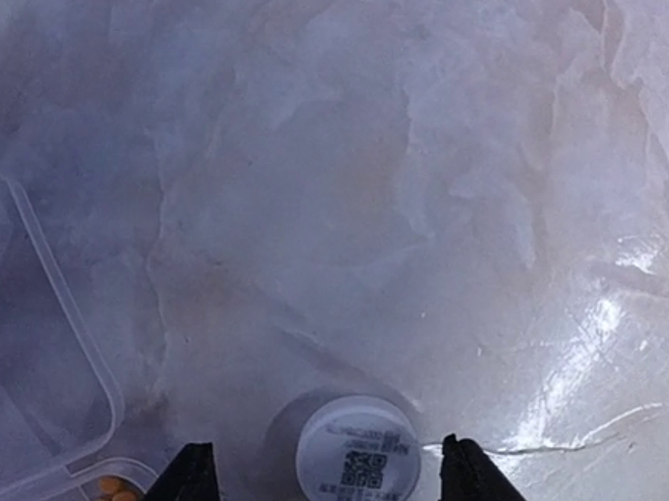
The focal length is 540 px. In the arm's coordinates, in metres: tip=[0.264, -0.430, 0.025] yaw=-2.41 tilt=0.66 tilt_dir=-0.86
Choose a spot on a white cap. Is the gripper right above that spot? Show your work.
White cap: pixel (357, 464)
Spot straight below the gripper: (328, 450)
Gap right in the picture: about 0.006 m
Gap up in the picture: about -0.004 m
Picture right, in the arm's axes = (cos(yaw), sin(yaw)) = (cos(-2.41), sin(-2.41)) = (-0.744, -0.668)
Picture up, in the arm's axes = (-sin(yaw), cos(yaw)) = (0.668, -0.744)
Move = gap right * picture right + gap up * picture up = 0.006 * (-0.744, -0.668) + (-0.004) * (0.668, -0.744) = (-0.007, -0.001) m
Target = tip + move = (0.264, -0.430) + (-0.007, -0.001) = (0.257, -0.431) m
Distance to move = sqrt((-0.007)^2 + (-0.001)^2) = 0.007 m
Lined up (within 0.02 m)? 0.007 < 0.02, so yes
